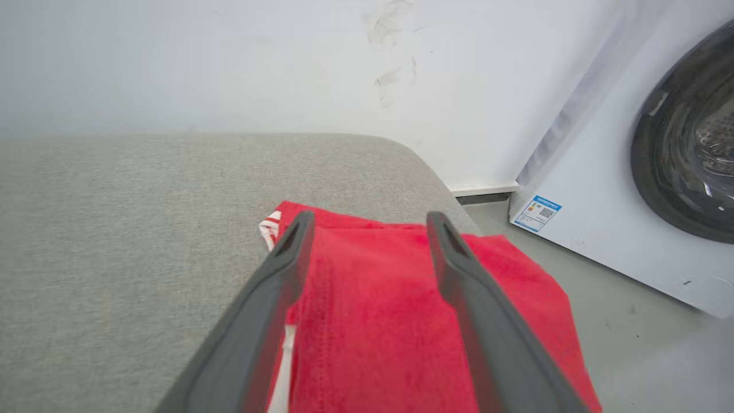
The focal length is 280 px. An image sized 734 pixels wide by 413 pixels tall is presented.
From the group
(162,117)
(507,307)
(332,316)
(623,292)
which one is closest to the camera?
(507,307)

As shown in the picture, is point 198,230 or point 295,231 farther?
point 198,230

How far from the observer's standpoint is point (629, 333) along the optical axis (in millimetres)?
657

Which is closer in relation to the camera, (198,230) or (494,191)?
(198,230)

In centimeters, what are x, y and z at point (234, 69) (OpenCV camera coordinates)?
(-20.9, -21.2, 44.4)

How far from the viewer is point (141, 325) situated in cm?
15.5

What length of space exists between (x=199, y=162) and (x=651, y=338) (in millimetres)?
1036

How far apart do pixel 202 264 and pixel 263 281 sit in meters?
0.146

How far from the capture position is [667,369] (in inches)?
23.60

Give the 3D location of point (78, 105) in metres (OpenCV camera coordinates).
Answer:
(-0.433, -0.146, 0.403)

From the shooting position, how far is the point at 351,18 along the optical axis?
0.446 m

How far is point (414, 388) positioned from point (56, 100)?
595 mm

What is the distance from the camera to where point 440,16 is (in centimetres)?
48.2

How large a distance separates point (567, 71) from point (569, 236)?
0.456 metres

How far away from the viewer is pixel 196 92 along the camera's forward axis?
44.7cm

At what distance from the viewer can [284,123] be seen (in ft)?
1.728

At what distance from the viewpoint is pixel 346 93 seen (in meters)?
0.527

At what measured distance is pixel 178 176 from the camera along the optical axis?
254mm

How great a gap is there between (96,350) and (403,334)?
165 millimetres

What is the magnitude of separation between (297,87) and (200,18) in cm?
16.7

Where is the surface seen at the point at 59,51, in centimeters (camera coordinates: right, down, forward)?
(-41.7, -20.6, 35.6)

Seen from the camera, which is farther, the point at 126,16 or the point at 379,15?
the point at 379,15

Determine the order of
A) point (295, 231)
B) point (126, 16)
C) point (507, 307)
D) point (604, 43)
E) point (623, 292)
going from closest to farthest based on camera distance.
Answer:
point (507, 307) → point (295, 231) → point (126, 16) → point (604, 43) → point (623, 292)
